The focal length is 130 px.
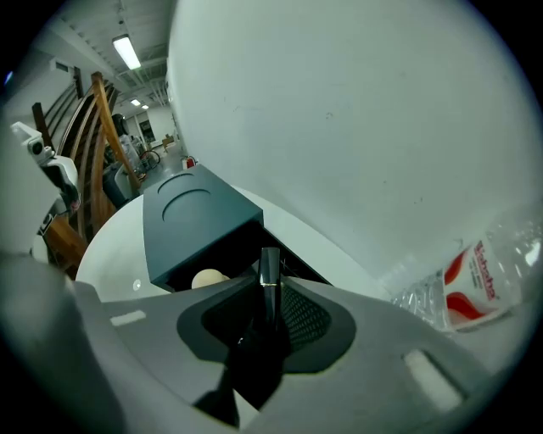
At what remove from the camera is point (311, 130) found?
13.6 cm

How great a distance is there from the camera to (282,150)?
19.4 centimetres

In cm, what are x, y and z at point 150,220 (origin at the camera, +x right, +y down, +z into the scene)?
(-17.8, 0.9, 15.0)

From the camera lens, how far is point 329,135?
122 millimetres

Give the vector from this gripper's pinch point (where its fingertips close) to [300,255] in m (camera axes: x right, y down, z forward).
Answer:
(0.053, 0.009, 0.080)

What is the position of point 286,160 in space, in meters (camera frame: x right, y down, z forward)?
(0.026, -0.088, 0.198)

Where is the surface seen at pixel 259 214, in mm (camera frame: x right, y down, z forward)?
(-14, -1, 158)

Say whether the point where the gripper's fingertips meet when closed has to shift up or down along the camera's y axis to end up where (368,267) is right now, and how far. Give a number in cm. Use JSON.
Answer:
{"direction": "down", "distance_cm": 2.1}

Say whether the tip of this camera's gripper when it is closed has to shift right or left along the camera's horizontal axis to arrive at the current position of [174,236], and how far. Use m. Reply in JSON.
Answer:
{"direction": "left", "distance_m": 0.106}

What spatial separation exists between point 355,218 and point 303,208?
89 mm

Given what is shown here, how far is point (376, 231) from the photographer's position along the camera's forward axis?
0.402 feet

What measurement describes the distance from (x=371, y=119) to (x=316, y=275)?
158mm

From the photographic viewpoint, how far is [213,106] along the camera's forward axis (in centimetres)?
33.0

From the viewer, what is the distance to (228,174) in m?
0.471

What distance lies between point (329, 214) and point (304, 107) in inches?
5.71

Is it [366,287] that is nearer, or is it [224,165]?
[366,287]

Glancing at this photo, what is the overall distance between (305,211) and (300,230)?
0.034m

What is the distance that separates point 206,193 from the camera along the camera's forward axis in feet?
0.613

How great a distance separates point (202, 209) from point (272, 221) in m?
0.124

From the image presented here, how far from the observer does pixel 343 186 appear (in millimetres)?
138

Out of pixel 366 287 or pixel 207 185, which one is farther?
pixel 207 185

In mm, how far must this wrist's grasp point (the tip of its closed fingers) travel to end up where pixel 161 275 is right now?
101

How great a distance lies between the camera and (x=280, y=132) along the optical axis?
0.179m

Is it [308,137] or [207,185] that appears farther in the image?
[207,185]

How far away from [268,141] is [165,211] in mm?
207

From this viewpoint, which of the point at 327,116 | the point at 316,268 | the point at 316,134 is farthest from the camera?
the point at 316,268

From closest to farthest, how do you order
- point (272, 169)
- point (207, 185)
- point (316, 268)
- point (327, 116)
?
point (327, 116) < point (316, 268) < point (207, 185) < point (272, 169)
